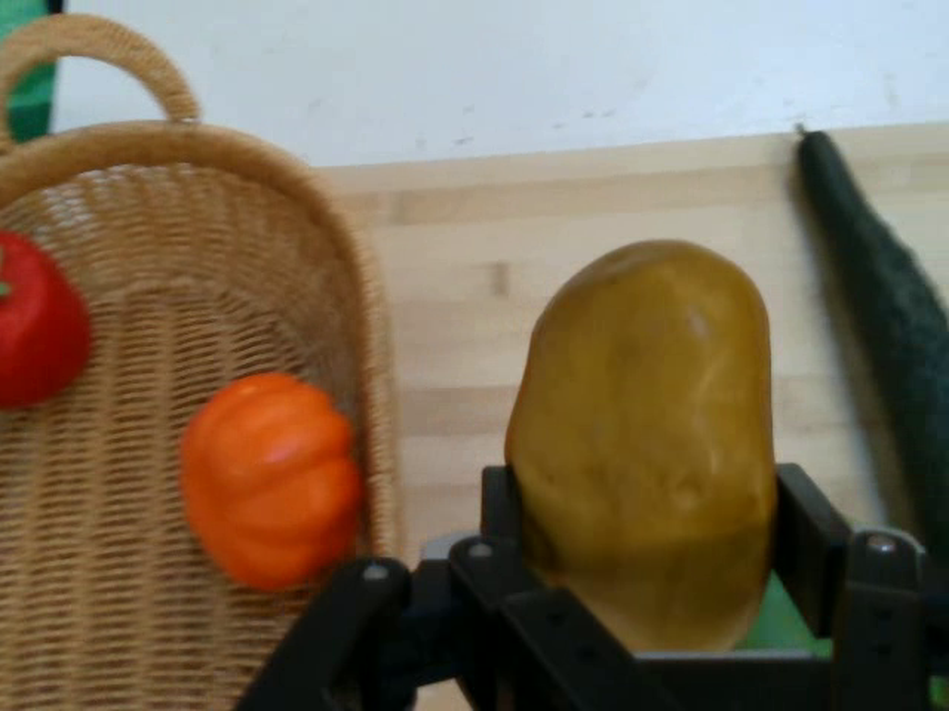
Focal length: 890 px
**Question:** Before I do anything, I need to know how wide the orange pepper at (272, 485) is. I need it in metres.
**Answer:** Somewhere near 0.068 metres.

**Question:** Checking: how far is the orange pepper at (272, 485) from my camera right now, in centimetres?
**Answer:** That's 32.5 centimetres.

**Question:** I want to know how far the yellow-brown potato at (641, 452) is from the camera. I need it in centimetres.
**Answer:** I'd estimate 15.9 centimetres.

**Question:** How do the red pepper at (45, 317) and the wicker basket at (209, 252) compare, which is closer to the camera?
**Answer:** the red pepper

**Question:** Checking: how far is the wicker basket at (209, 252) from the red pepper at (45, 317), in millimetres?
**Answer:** I get 88 millimetres.

